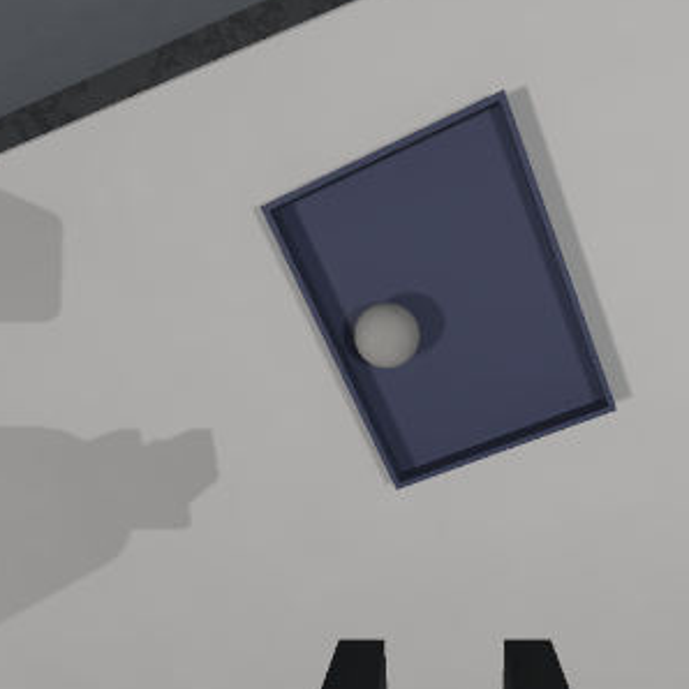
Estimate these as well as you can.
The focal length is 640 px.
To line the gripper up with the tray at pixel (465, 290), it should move 0.6 inches to the right and 0.8 inches up.
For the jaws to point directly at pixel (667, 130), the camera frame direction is up.
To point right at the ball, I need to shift 1.3 inches to the left and 0.0 inches up.
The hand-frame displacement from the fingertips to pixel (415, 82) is 0.6 inches to the left, 5.4 inches up and 12.5 inches forward.
